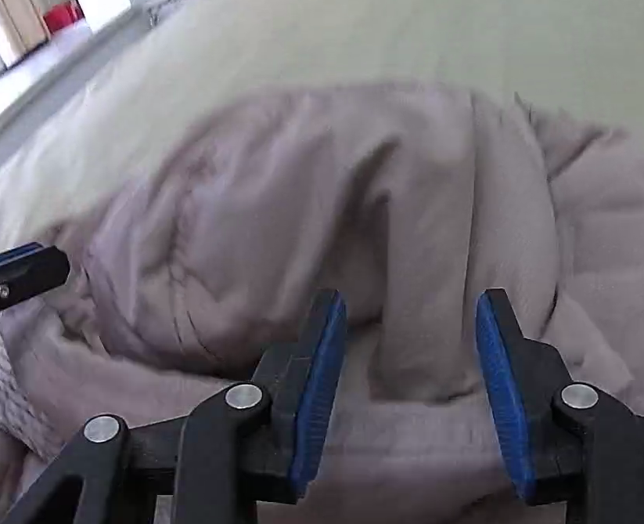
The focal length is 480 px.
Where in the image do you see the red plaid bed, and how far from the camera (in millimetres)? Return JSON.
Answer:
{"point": null, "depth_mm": null}
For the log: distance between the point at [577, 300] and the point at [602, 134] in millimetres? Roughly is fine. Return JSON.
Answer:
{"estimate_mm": 121}
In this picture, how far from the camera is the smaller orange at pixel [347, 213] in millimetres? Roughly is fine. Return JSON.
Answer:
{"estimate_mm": null}
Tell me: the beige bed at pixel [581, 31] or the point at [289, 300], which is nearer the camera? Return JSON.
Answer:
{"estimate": "point at [289, 300]"}
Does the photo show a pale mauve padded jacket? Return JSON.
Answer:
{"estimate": true}
